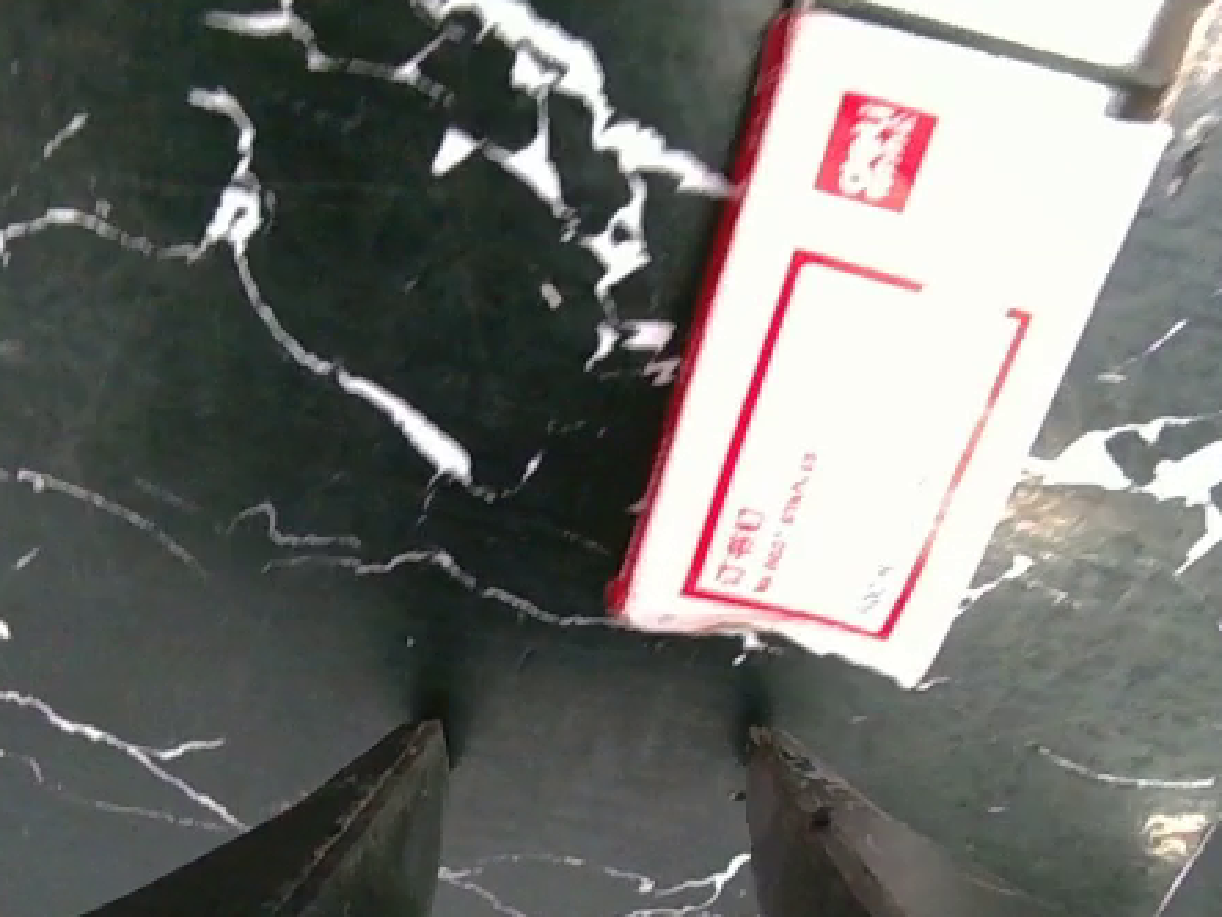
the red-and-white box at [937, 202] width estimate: 40 millimetres.
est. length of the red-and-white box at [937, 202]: 67 millimetres.
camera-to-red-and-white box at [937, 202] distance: 107 millimetres.
